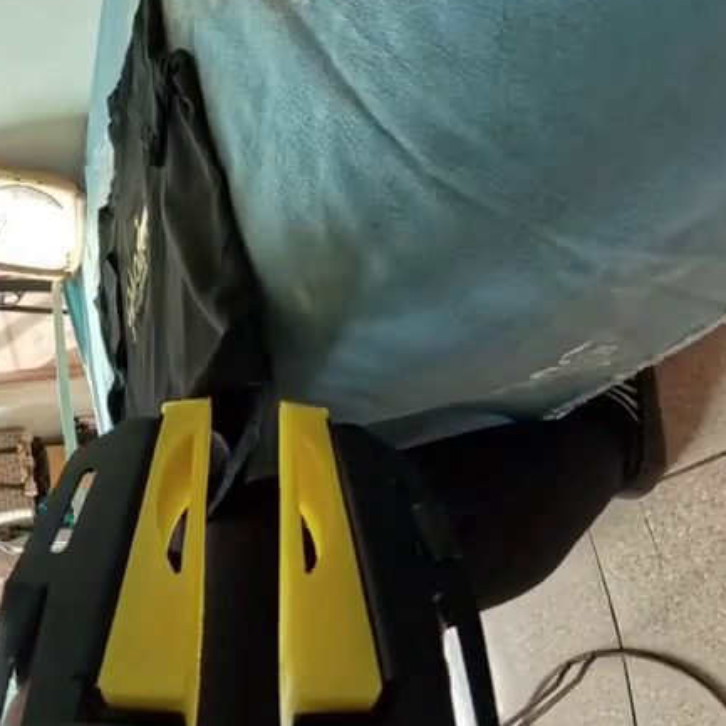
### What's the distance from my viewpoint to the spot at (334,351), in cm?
26.2 cm.

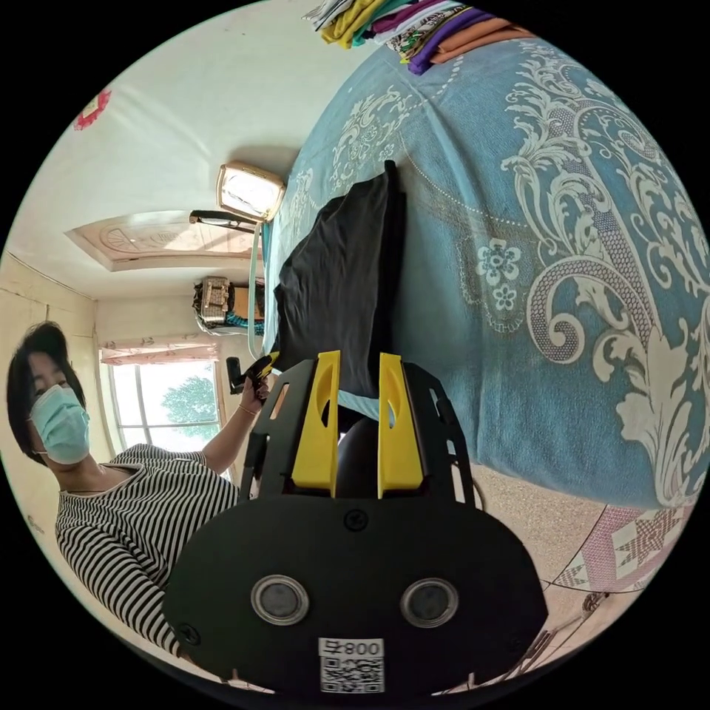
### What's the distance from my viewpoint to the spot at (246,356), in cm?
356.3 cm.

